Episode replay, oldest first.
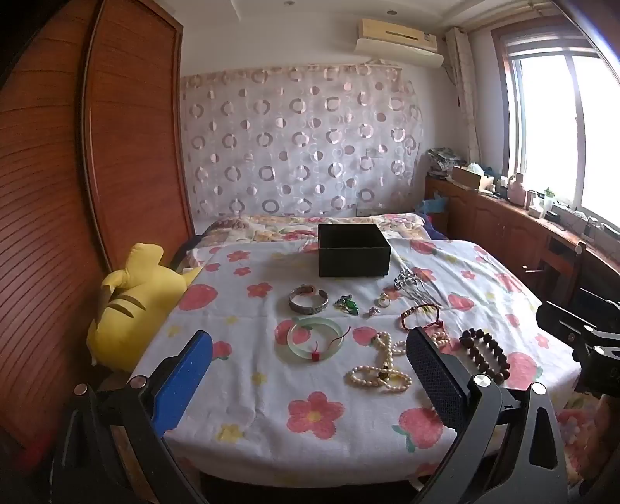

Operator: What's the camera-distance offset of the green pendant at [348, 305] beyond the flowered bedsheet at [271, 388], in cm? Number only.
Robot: 12.2
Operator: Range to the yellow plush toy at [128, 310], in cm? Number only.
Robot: 46.2
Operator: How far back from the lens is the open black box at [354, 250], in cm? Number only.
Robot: 39.6
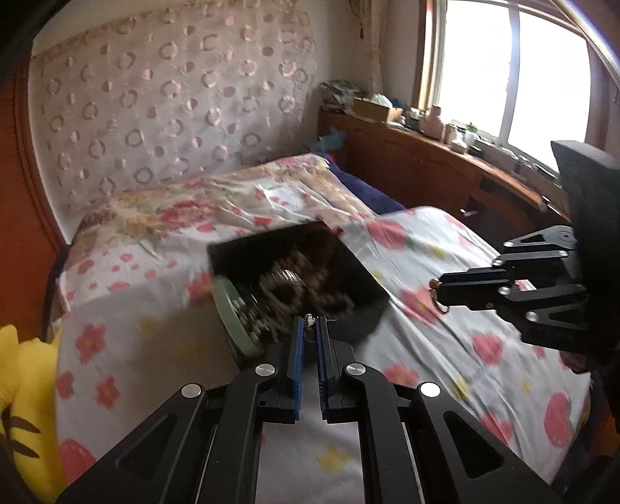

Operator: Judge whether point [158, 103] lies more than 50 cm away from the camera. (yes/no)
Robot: yes
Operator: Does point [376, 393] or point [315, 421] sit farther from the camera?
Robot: point [315, 421]
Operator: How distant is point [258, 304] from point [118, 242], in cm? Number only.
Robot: 81.2
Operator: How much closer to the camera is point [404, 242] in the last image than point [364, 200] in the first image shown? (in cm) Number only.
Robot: 190.7
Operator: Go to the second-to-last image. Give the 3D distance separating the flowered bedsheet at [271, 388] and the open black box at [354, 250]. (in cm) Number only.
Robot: 25.6
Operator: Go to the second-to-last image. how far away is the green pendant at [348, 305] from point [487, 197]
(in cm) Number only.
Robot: 166.6
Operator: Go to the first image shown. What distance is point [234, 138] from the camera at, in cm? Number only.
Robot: 187.8
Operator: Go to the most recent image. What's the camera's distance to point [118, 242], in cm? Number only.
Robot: 67.9
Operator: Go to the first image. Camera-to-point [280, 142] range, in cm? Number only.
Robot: 193.6
